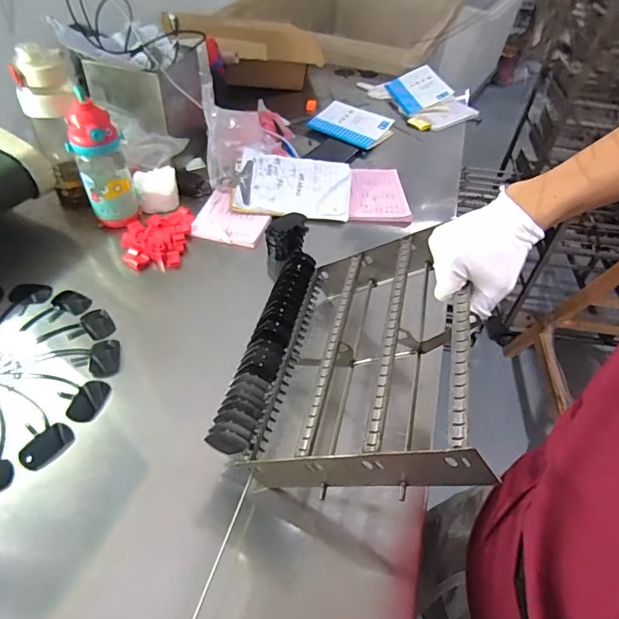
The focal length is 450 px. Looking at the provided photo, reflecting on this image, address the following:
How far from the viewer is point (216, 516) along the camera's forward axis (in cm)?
104.6

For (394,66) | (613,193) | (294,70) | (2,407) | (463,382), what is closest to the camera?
(463,382)

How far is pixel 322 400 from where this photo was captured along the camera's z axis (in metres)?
0.470

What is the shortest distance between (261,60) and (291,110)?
0.164m

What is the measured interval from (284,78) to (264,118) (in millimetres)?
250

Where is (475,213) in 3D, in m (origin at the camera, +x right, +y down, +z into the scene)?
(0.177, -0.102, 0.483)

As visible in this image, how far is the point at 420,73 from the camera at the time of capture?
1225 mm

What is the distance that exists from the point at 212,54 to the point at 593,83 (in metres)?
1.105

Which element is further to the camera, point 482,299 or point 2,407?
point 2,407

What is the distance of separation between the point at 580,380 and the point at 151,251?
1555 millimetres

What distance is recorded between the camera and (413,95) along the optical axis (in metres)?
1.184

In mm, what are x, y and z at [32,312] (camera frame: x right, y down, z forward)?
(-413, 5, 679)

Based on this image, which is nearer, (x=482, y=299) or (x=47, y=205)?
(x=482, y=299)

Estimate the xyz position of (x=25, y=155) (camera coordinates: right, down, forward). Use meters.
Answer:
(-0.444, -0.241, 0.711)

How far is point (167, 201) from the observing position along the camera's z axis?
828mm

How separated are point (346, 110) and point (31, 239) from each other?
29.54 inches

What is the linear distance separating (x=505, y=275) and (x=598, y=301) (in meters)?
1.130

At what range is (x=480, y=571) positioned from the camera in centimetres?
49.1

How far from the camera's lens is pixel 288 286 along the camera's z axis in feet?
1.947

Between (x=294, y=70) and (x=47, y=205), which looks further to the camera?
(x=294, y=70)

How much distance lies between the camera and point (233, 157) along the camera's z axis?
874 millimetres

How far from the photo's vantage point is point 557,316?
1.444 meters

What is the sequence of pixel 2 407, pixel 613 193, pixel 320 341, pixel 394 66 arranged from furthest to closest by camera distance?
1. pixel 394 66
2. pixel 320 341
3. pixel 2 407
4. pixel 613 193
